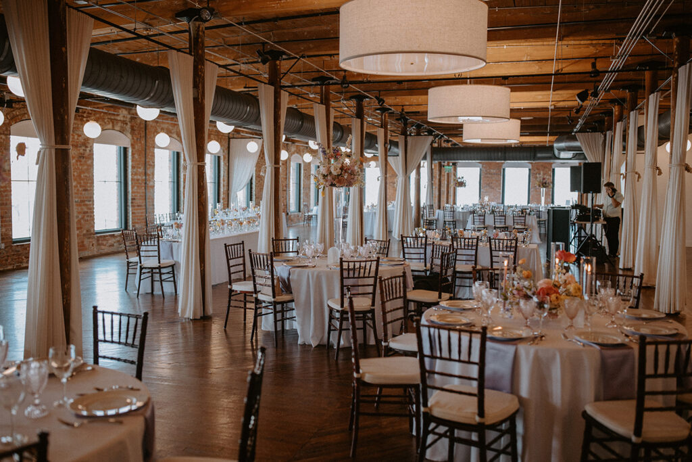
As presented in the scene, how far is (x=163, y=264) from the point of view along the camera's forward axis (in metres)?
8.56

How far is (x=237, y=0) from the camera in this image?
7.10m

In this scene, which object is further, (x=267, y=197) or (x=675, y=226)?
(x=267, y=197)

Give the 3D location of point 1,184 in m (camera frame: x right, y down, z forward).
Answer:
(-6.35, -0.86, 10.55)

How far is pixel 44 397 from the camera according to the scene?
247 centimetres

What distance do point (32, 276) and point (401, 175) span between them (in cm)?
1272

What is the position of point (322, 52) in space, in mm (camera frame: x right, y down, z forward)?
(-399, -2966, 9508)

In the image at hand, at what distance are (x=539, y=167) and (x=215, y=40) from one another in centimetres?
2266

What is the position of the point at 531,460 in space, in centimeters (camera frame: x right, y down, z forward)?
(105, 131, 325)

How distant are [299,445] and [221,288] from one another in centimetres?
596

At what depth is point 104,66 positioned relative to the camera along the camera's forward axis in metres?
6.67

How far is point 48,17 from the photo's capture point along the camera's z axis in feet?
15.8

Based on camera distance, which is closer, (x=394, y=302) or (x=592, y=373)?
(x=592, y=373)

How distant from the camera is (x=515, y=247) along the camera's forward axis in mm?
8359

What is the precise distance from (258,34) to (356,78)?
3.07 metres

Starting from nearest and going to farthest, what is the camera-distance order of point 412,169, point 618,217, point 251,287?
point 251,287
point 618,217
point 412,169

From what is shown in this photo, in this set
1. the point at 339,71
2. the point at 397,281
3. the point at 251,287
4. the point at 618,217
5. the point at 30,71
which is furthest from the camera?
the point at 618,217

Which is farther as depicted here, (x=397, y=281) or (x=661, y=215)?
(x=661, y=215)

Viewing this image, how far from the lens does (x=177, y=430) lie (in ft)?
12.8

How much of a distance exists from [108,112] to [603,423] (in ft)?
41.3

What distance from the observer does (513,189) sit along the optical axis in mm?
29156

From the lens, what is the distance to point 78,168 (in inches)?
489

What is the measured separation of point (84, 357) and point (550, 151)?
21.4 m
